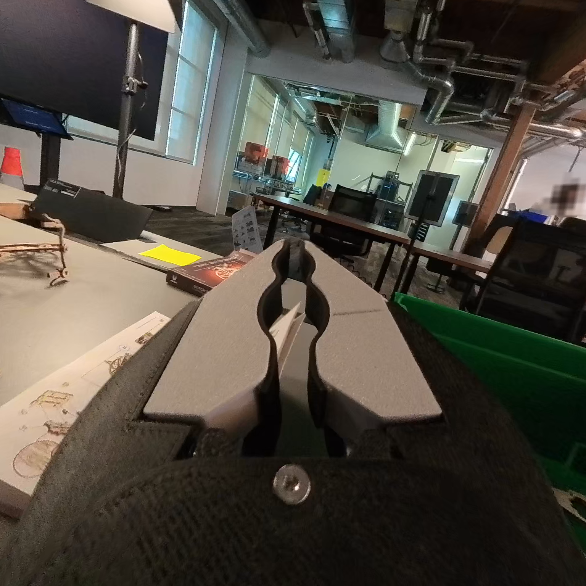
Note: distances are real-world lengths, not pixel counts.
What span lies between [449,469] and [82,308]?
1.138 feet

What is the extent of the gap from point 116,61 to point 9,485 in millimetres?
2320

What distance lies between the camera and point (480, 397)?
0.228 feet

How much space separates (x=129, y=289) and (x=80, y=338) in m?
0.117

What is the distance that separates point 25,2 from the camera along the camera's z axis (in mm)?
1249

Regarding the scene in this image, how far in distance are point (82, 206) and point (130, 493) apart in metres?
0.711

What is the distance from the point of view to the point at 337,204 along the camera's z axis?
318.0cm

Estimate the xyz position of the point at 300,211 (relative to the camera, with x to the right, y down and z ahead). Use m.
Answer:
(0.053, -0.625, 2.261)

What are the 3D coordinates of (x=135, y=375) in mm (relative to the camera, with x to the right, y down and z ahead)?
(-37, 19, 75)

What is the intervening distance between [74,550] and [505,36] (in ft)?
17.944

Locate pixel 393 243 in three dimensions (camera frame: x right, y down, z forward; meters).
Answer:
(0.800, -0.410, 2.422)

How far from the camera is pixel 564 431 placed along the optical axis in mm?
270

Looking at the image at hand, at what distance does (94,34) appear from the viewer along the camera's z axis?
154.3 centimetres

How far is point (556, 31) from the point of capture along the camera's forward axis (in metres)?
3.315

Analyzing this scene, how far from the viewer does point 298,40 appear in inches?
173.15

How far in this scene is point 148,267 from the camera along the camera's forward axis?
1.529 feet

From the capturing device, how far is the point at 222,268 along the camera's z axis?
18.79 inches
